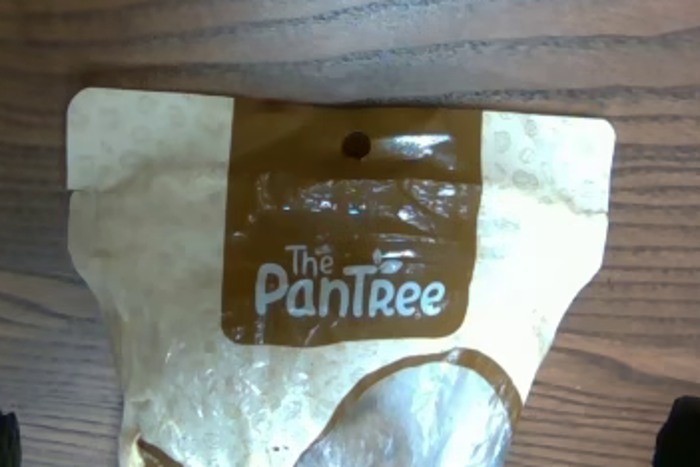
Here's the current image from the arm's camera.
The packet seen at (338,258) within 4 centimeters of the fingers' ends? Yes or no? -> no
